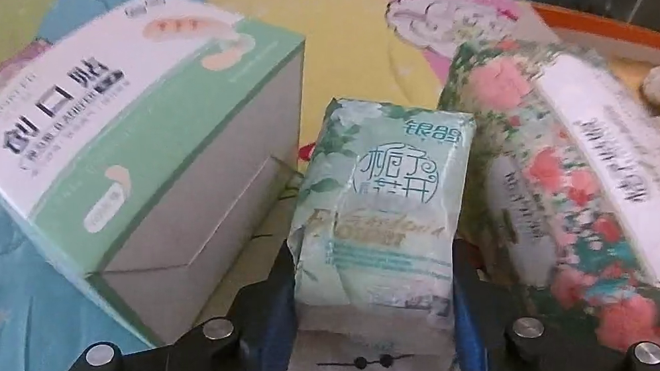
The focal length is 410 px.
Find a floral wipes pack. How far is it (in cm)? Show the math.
Pixel: (378, 203)
Edges: (293, 218), (454, 234)
Apparent size = √((454 − 293)² + (234 − 218)²) = 162 px
True size ≈ 4.3 cm
Distance from the camera = focal length × true size / apparent size = 410 × 4.3 / 162 = 10.9 cm
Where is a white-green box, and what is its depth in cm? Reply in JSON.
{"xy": [139, 149], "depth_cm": 7.7}
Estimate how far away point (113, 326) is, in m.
0.105
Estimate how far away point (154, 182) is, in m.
0.073
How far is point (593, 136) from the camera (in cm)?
12.3
